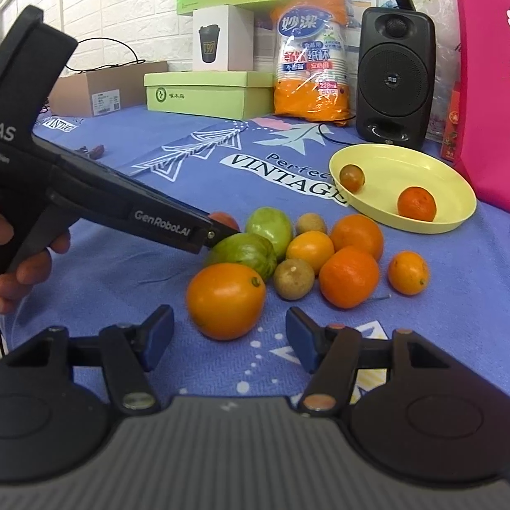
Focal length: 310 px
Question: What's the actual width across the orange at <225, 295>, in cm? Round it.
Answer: 4 cm.

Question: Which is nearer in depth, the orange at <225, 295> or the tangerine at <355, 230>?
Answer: The orange.

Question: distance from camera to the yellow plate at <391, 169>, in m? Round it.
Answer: 0.36 m.

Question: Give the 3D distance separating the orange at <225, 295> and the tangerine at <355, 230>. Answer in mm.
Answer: 115 mm.

